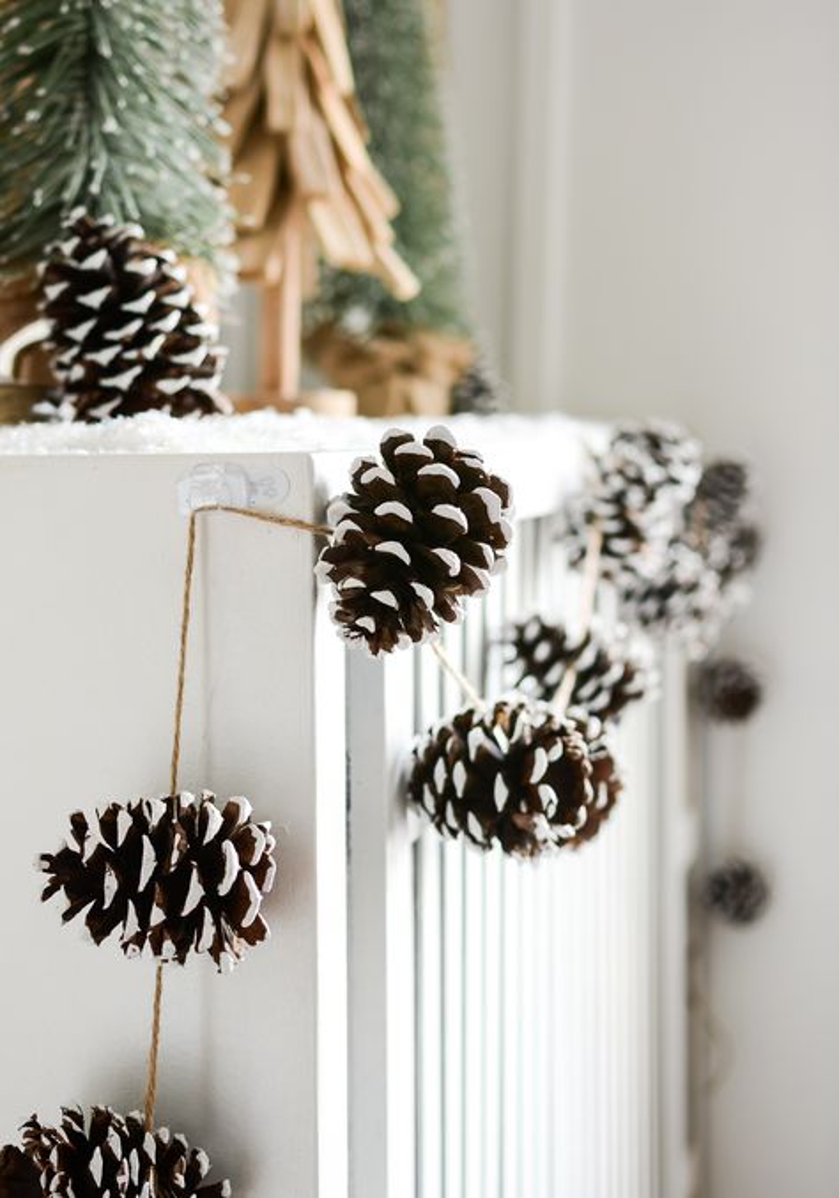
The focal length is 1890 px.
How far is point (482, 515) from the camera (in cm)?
53.7
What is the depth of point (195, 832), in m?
0.53
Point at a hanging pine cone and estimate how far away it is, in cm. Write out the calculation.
Pixel: (169, 876)
Opposite edges: (41, 867), (271, 883)
Size in pixels = sqrt((271 - 41)**2 + (883 - 867)**2) = 231 px
Real size ~ 6.5 cm
Depth = focal length * real size / size in pixels = 1890 * 6.5 / 231 = 53.2 cm
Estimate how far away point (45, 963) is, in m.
0.59
